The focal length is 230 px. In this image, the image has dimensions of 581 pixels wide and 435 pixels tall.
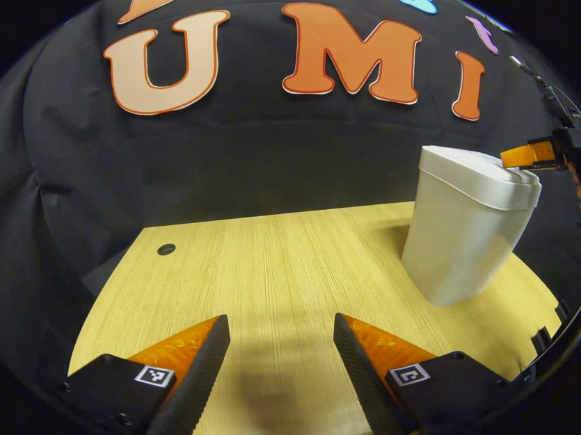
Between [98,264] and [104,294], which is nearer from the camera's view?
[104,294]

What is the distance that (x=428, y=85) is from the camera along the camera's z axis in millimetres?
417

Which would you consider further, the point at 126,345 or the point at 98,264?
the point at 98,264

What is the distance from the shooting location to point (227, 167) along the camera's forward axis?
511 millimetres

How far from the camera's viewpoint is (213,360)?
0.323 ft

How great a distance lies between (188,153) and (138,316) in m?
0.420

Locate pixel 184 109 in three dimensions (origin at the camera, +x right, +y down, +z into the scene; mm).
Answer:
(-232, -278, 402)

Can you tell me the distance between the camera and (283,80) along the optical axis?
1.322 feet

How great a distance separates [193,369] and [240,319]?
288 mm

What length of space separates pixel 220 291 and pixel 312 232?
280 mm

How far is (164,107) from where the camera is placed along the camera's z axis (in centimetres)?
38.4

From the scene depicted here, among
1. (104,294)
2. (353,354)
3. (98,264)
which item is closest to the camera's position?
(353,354)

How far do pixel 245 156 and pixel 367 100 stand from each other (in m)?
0.344

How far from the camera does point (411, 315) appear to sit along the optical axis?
0.319 m

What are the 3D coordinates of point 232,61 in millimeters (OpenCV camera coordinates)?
(-118, -384, 354)

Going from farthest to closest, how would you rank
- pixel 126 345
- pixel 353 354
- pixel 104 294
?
pixel 104 294, pixel 126 345, pixel 353 354

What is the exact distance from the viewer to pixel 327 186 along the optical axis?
59.0 centimetres

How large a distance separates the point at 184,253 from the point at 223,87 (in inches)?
17.64

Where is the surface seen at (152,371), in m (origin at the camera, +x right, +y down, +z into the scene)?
(-0.058, 0.074, 0.058)

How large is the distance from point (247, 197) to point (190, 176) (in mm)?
162

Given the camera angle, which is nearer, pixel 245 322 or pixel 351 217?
pixel 245 322

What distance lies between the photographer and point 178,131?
43.1cm

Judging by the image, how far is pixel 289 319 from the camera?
33.6 cm
